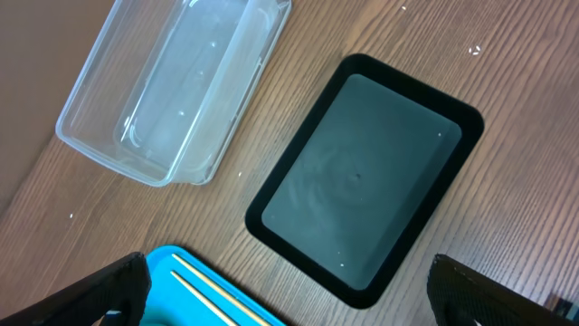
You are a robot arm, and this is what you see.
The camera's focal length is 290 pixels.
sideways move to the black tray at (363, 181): 0.10 m to the right
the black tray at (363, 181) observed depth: 0.39 m
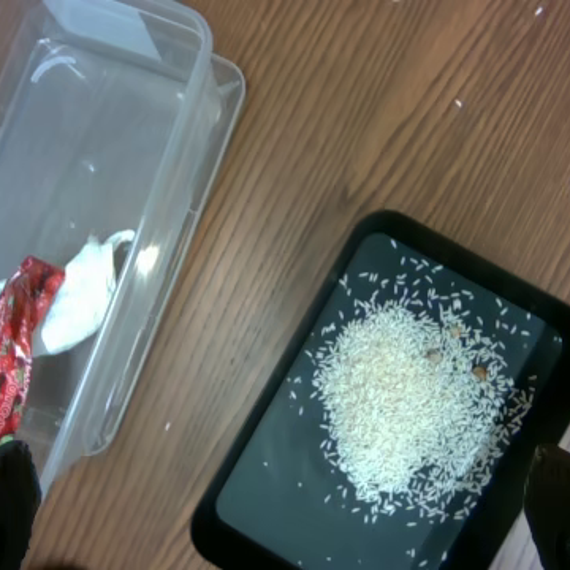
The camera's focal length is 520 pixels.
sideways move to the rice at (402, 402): 0.09 m to the right
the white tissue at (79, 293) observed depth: 0.36 m
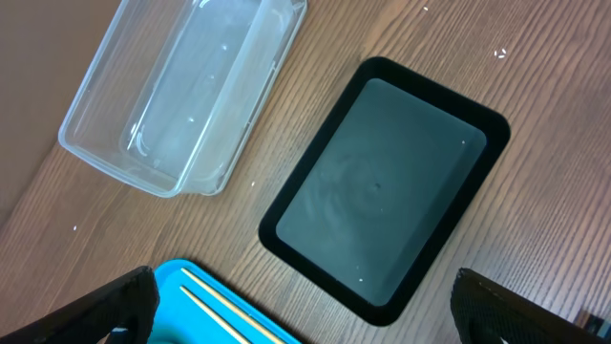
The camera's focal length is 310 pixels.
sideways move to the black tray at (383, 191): 0.10 m to the right
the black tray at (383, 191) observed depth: 0.39 m
